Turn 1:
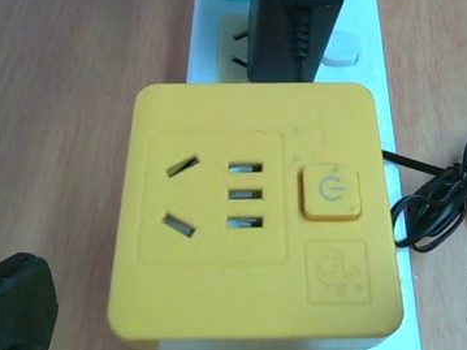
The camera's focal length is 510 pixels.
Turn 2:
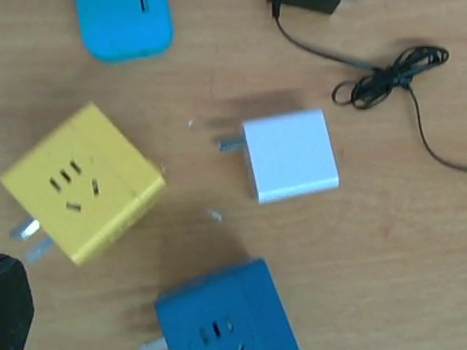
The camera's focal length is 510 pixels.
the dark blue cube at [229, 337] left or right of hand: Left.
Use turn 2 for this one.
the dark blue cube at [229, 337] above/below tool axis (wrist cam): Down: 5 inches.
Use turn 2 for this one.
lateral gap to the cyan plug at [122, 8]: Left: 4 inches.
